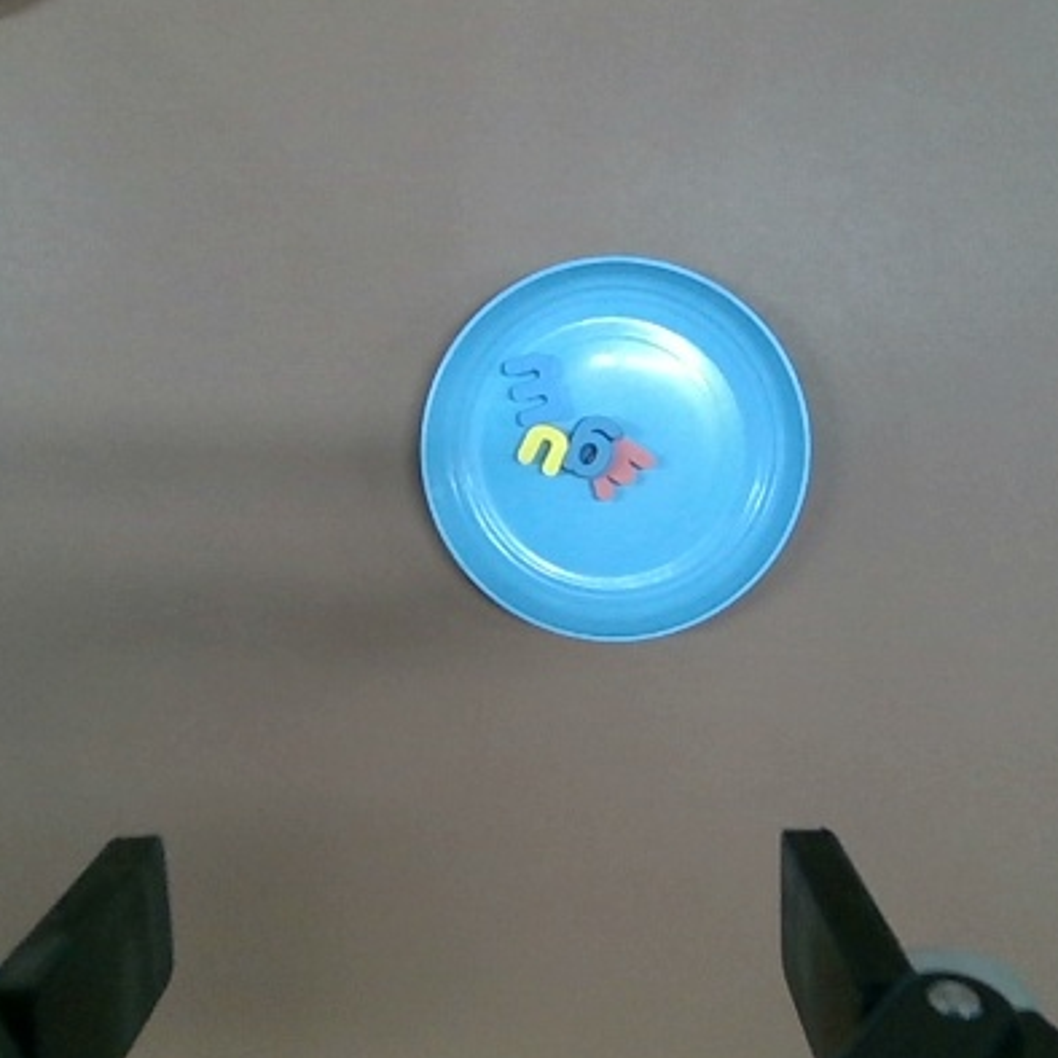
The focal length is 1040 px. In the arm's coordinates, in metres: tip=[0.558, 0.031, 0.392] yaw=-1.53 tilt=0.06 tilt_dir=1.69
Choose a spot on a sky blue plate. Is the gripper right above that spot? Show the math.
Sky blue plate: at (729, 345)
Spot straight below the gripper: (564, 492)
Offset right in the image ≈ 0.085 m
Offset up in the image ≈ 0.077 m
Image right, in the arm's axes = (cos(yaw), sin(yaw)) = (cos(-1.53), sin(-1.53)) = (0.041, -0.999)
Image up, in the arm's axes = (-sin(yaw), cos(yaw)) = (0.999, 0.041)
Move = offset right * image right + offset up * image up = 0.085 * (0.041, -0.999) + 0.077 * (0.999, 0.041) = (0.080, -0.082) m
Target = tip + move = (0.558, 0.031) + (0.080, -0.082) = (0.638, -0.051) m
Length of the move = sqrt(0.080^2 + (-0.082)^2) = 0.115 m
Lined up (within 0.02 m)? 0.115 >= 0.02, so no
